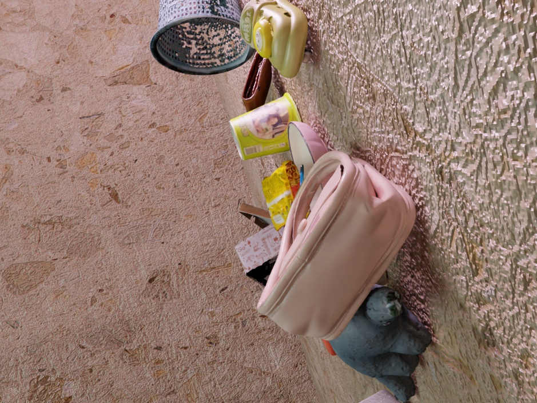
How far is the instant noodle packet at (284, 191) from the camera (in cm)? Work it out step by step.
Opposite edges: (295, 164), (272, 224)
Real size ≈ 11.6 cm
Size in pixels = sqrt((295 - 272)^2 + (224 - 164)^2) = 64 px
Focal length ≈ 520 px
Depth = focal length * real size / size in pixels = 520 * 11.6 / 64 = 94.2 cm
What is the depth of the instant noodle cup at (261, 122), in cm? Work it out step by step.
Opposite edges: (236, 147), (300, 116)
Real size ≈ 13.4 cm
Size in pixels = sqrt((300 - 236)^2 + (147 - 116)^2) = 71 px
Depth = focal length * real size / size in pixels = 520 * 13.4 / 71 = 98.1 cm
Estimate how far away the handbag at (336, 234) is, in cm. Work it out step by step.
Opposite edges: (379, 171), (282, 329)
Real size ≈ 21.9 cm
Size in pixels = sqrt((379 - 282)^2 + (329 - 171)^2) = 185 px
Depth = focal length * real size / size in pixels = 520 * 21.9 / 185 = 61.6 cm
